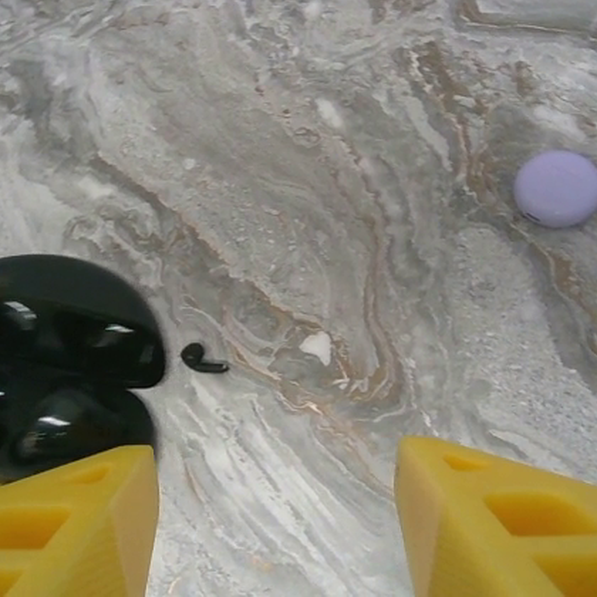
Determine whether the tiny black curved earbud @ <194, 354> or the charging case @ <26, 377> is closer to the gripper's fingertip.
The charging case
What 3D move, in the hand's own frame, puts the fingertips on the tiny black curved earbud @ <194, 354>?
51 millimeters left; 142 millimeters down; 226 millimeters forward
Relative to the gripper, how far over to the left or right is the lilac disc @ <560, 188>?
173 millimeters right
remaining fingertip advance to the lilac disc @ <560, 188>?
~248 millimeters
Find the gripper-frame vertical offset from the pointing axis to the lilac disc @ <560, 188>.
37 millimeters down
